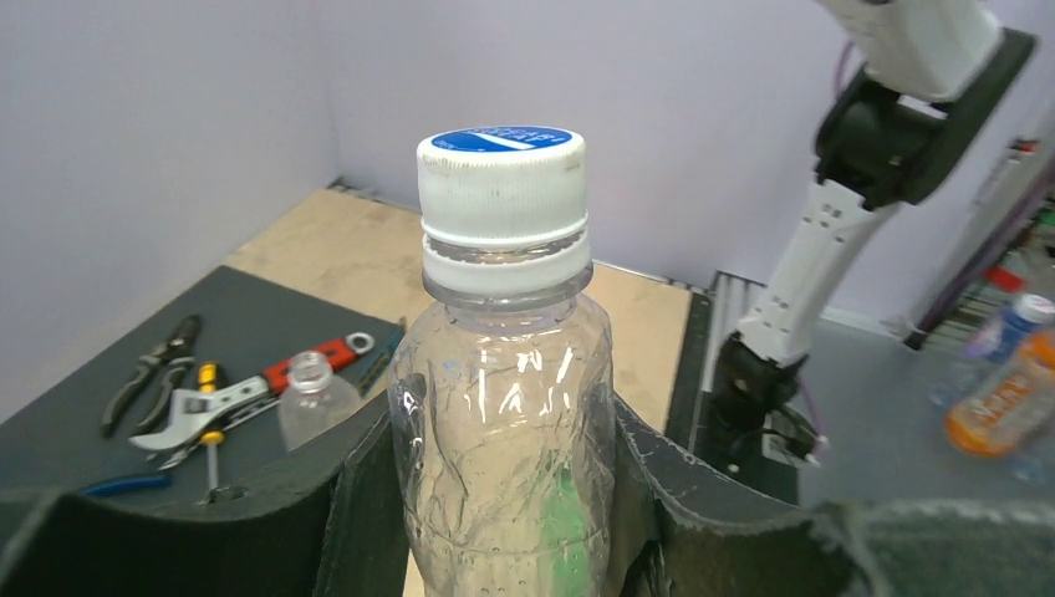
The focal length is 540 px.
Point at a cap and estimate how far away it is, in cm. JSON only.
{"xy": [499, 173], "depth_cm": 8.6}
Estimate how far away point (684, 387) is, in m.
0.72
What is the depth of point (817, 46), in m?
0.66
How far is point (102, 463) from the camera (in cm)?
52.0
